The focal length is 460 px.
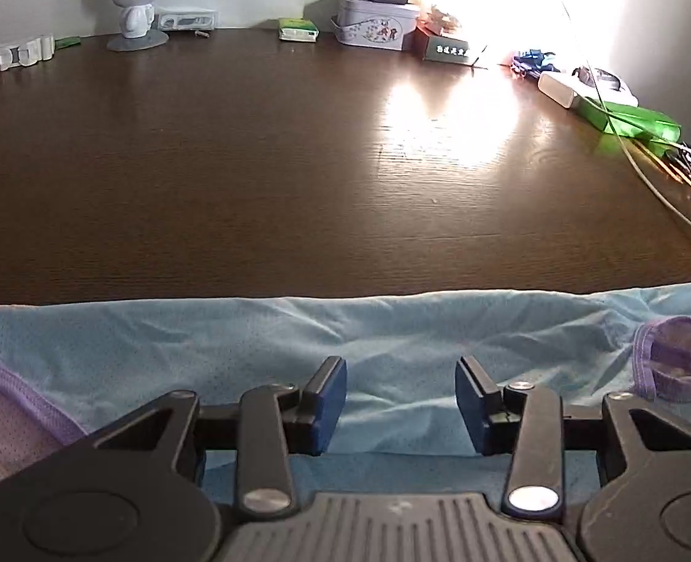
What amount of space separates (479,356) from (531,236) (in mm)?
126

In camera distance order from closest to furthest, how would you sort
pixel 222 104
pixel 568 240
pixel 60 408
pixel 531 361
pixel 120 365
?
pixel 60 408, pixel 120 365, pixel 531 361, pixel 568 240, pixel 222 104

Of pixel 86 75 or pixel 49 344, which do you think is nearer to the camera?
pixel 49 344

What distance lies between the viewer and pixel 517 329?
0.710ft

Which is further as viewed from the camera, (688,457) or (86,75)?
(86,75)

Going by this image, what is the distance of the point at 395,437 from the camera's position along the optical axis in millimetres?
171

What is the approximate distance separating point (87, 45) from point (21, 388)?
0.53 metres

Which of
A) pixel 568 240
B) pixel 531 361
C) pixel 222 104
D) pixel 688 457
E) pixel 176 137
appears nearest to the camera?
pixel 688 457

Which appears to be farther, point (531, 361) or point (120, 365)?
point (531, 361)

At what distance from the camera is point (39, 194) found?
262 millimetres

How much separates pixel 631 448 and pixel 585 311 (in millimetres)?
176

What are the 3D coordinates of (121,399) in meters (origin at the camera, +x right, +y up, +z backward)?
(-0.095, -0.050, -0.171)

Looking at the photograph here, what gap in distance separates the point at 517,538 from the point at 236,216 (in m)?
0.25

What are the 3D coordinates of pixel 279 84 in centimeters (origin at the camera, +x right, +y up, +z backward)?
(-7.0, 19.4, -42.5)

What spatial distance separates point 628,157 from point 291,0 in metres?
0.50

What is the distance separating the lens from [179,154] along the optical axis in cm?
31.1

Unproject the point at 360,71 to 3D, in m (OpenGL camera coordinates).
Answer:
(0.013, 0.237, -0.483)

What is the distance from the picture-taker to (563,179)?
0.36 meters

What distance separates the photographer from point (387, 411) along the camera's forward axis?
178mm

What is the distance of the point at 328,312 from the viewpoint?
21.7 cm

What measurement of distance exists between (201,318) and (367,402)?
0.09 metres

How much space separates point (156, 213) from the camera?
26.1cm

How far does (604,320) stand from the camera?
0.21 m
